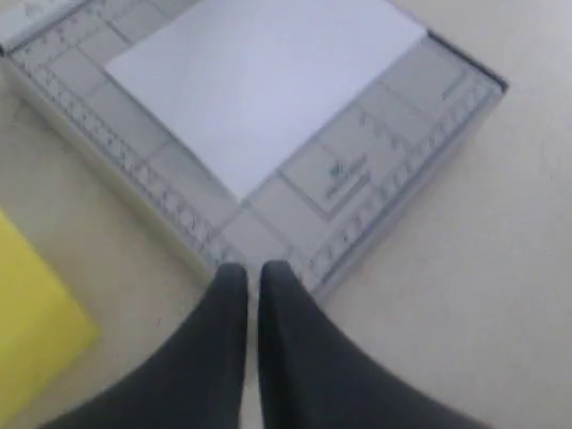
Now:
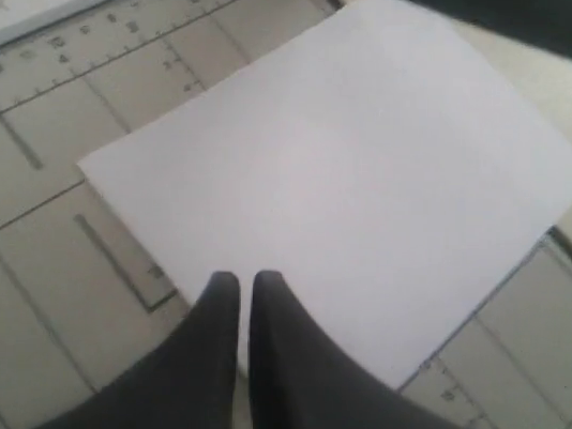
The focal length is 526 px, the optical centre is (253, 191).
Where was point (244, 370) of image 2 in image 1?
on the gripper
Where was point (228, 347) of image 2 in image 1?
on the gripper
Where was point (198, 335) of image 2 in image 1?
on the gripper
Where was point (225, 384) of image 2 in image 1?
on the gripper
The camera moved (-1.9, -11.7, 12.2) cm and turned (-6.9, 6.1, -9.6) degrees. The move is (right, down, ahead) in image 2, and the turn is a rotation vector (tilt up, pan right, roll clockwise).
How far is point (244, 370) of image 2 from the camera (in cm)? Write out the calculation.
Same point in image 1: it moves with the camera, so can't triangulate
Depth ≈ 7.4 cm
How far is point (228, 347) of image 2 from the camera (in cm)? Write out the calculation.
Same point in image 1: it moves with the camera, so can't triangulate
Depth ≈ 8.3 cm
